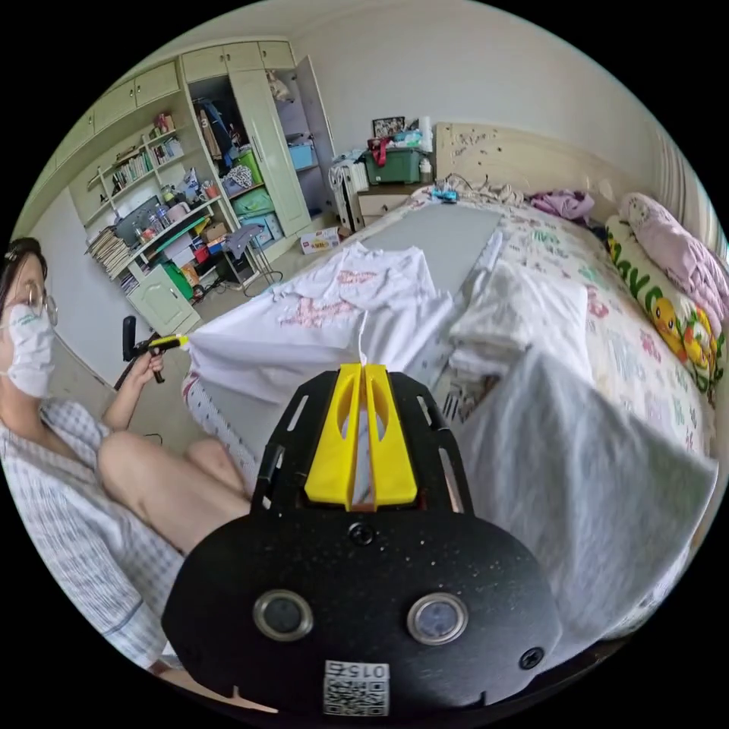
Tell me the distance between the camera and point (511, 239). I need it in centimeters. Answer in JSON. -> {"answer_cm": 66.2}
Please report the distance between the lens and the grey mat at (448, 232). I need it in centimeters. Answer in JSON. -> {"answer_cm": 71.0}
How much distance separates the camera from point (238, 291), in centimeters? Answer in JSON. -> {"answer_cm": 177.4}
